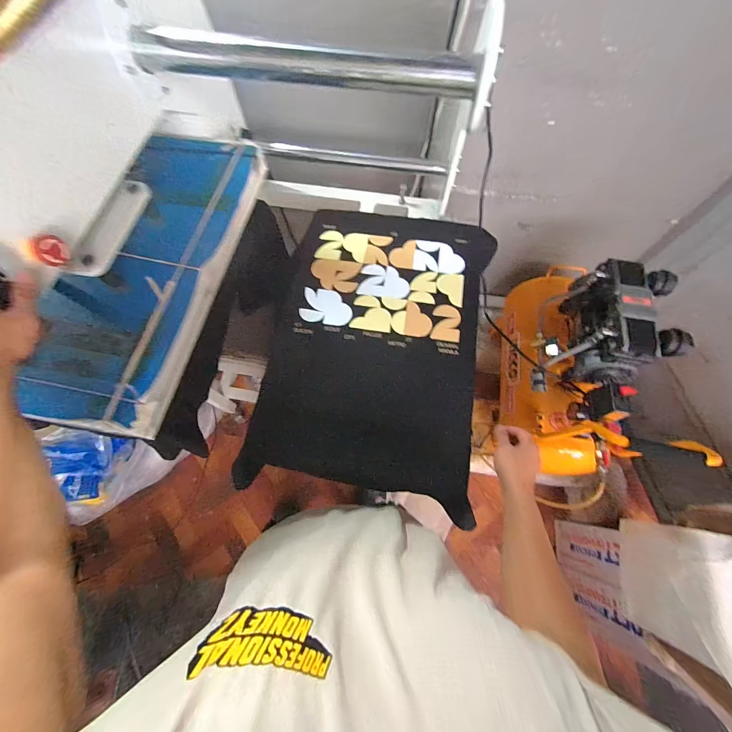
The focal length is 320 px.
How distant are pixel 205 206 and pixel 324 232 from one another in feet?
0.816

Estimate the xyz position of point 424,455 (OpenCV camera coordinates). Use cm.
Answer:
(11.1, 17.1, 60.1)

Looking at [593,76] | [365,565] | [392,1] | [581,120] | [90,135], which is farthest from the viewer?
[581,120]

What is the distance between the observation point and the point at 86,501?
3.138 feet

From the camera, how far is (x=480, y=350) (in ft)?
4.886

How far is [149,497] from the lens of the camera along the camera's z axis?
4.410 ft

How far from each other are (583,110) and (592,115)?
0.087ft

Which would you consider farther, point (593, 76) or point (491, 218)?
point (491, 218)

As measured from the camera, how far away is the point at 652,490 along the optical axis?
4.003ft

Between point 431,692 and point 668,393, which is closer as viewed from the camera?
point 431,692

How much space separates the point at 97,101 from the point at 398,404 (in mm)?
662

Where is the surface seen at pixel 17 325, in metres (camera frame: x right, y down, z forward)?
(-0.405, -0.047, 0.367)

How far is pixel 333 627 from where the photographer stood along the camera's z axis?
229 millimetres

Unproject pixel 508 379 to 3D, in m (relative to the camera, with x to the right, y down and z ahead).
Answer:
(0.495, 0.049, 1.098)

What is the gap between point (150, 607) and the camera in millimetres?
1225

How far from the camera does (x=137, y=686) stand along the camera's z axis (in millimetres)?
193

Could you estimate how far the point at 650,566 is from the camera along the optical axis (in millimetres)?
774

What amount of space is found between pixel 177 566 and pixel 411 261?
1.497 meters

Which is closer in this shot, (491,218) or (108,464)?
(108,464)

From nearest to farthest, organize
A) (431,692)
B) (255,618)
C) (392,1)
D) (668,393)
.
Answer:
(431,692) < (255,618) < (392,1) < (668,393)

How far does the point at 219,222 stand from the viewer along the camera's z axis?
0.591m

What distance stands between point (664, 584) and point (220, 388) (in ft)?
4.867

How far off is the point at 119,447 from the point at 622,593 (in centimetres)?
149.4
